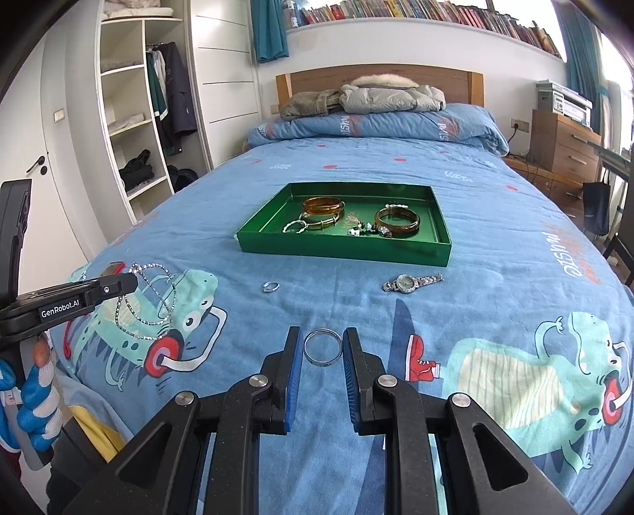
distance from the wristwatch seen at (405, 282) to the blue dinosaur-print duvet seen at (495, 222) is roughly 27.5 cm
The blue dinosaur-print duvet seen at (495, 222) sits 37.1 cm from the camera.
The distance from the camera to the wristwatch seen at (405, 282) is 26.7 cm.
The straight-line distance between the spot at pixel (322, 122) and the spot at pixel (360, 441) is 143.5 cm.
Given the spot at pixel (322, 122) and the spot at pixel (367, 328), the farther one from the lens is the spot at pixel (322, 122).
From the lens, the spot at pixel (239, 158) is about 107.3 cm away.
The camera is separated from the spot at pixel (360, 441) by 15.2 cm.
